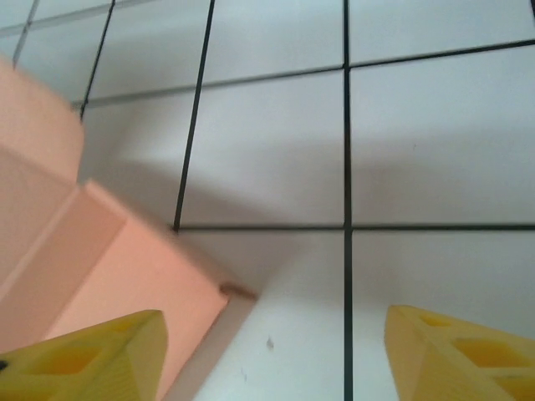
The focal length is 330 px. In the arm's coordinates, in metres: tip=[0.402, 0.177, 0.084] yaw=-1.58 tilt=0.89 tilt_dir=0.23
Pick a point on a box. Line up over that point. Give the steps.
Box: at (100, 251)
Spot straight below the gripper: (316, 331)
Error right in the picture ≈ -0.129 m
Error up in the picture ≈ 0.049 m
Picture right, in the arm's axes = (cos(yaw), sin(yaw)) = (cos(-1.58), sin(-1.58)) = (-0.009, -1.000)
Picture up, in the arm's axes = (-sin(yaw), cos(yaw)) = (1.000, -0.009)
Move = error right · picture right + error up · picture up = -0.129 · (-0.009, -1.000) + 0.049 · (1.000, -0.009) = (0.050, 0.129) m
Goal = tip + move = (0.402, 0.177) + (0.050, 0.129) = (0.452, 0.306) m
Length of the move = √(0.050² + 0.129²) = 0.138 m
Lined up to begin with (within 0.02 m)? 0.138 ≥ 0.02, so no
